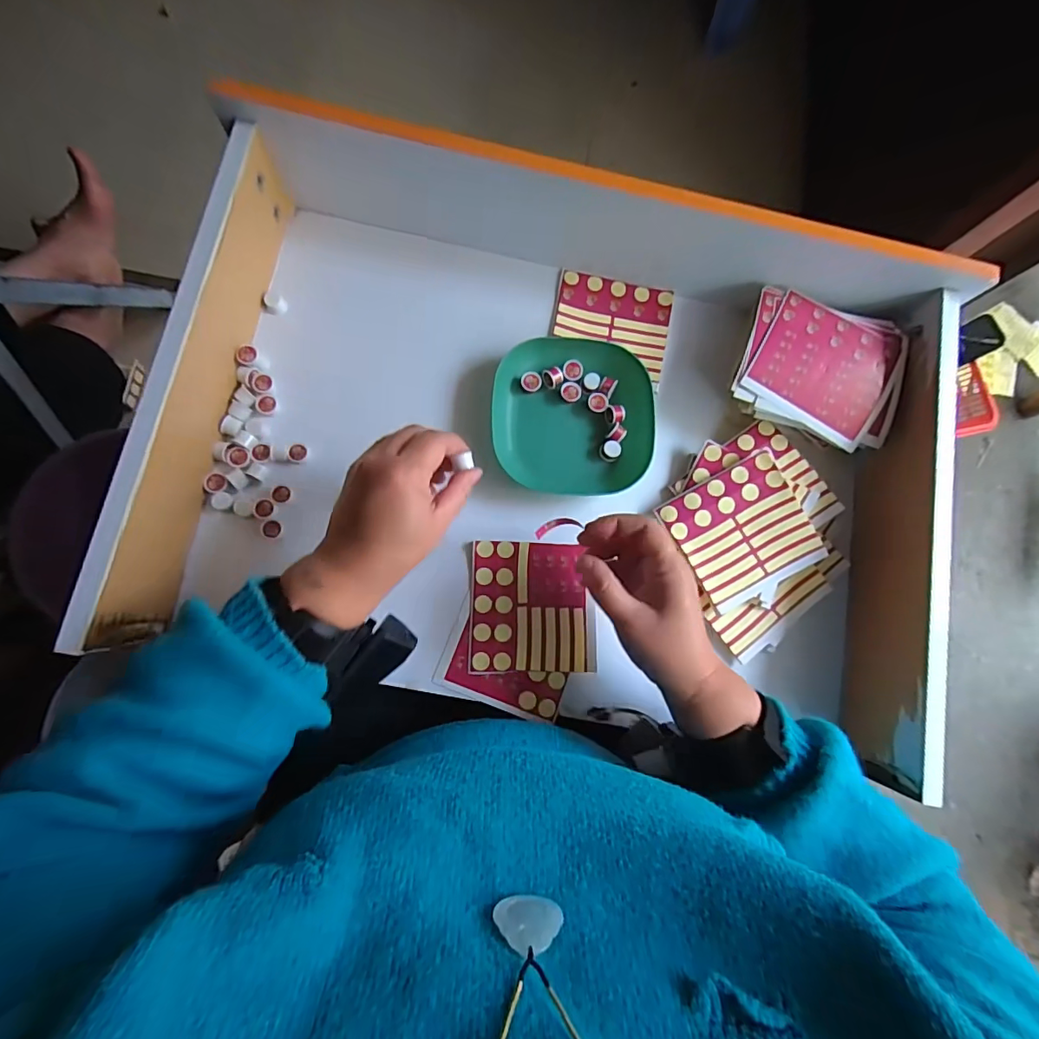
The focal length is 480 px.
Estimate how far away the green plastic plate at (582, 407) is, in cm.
42.1
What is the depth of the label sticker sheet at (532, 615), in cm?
39.9
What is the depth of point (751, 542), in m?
0.405
